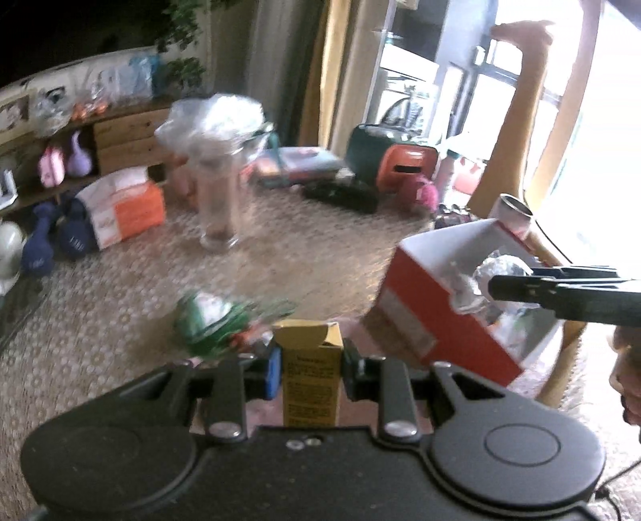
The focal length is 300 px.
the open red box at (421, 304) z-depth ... 32.7 cm
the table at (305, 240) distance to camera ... 49.8 cm
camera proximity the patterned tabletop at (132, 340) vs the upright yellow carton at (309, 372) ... the upright yellow carton
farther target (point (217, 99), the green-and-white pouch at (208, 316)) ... point (217, 99)
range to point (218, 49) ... 129.0 cm
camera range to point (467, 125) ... 240.3 cm
